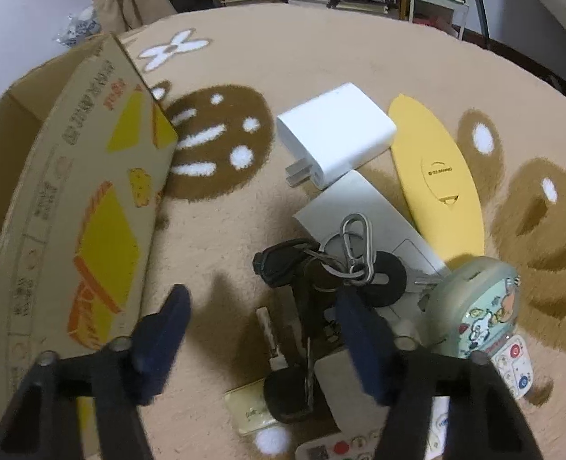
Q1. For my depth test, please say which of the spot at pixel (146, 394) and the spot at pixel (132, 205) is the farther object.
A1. The spot at pixel (132, 205)

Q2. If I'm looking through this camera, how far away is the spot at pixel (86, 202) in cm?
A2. 10.8 centimeters

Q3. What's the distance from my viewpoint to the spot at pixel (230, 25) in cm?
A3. 26.7 centimeters

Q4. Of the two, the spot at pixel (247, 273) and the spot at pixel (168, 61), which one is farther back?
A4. The spot at pixel (168, 61)

